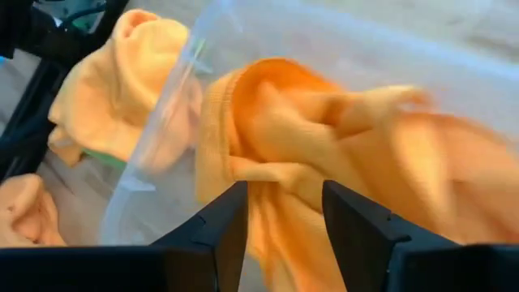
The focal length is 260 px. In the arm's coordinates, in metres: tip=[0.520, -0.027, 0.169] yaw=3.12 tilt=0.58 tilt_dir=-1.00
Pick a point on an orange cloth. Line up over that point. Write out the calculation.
Orange cloth: at (340, 146)
Spot straight below the gripper: (309, 187)
Error right in the image ≈ 0.018 m
Error up in the image ≈ 0.021 m
Image right, in the arm's axes = (cos(yaw), sin(yaw)) = (cos(3.12), sin(3.12)) = (-1.000, 0.022)
Image up, in the arm's axes = (-sin(yaw), cos(yaw)) = (-0.022, -1.000)
Move = error right × image right + error up × image up = 0.018 × (-1.000, 0.022) + 0.021 × (-0.022, -1.000) = (-0.018, -0.021) m
New position = tip + move = (0.520, -0.027) + (-0.018, -0.021) = (0.502, -0.048) m
Length of the move = √((-0.018)² + (-0.021)²) = 0.028 m
Already lined up (within 0.02 m)? 0.028 ≥ 0.02, so no
